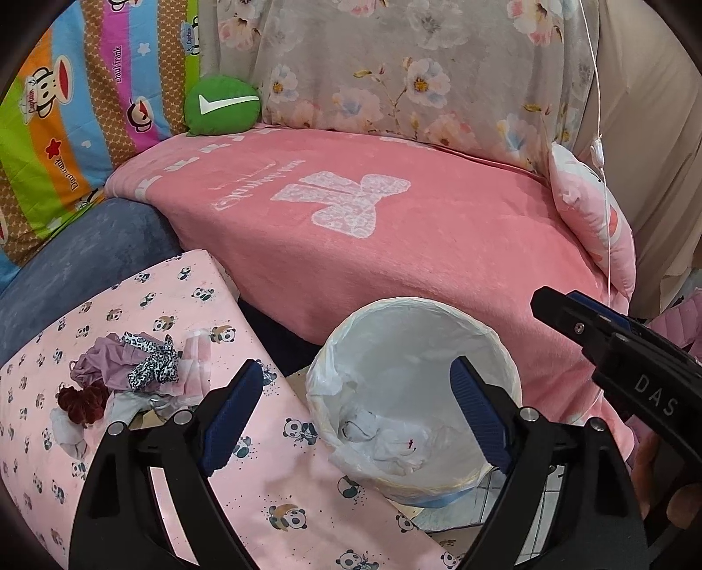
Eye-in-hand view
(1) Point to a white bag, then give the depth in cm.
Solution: column 502, row 353, 30 cm
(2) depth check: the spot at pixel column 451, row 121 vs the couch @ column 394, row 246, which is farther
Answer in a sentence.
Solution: It would be the spot at pixel column 451, row 121.
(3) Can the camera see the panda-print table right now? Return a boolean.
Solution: true
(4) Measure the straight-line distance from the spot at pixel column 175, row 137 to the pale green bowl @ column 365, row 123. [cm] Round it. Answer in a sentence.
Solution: This photo doesn't show any pale green bowl.
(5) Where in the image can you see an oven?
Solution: No oven in view, so I can't say.
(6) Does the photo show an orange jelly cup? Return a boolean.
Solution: false
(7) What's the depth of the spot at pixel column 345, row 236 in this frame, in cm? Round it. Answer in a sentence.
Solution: I'd say 40 cm.
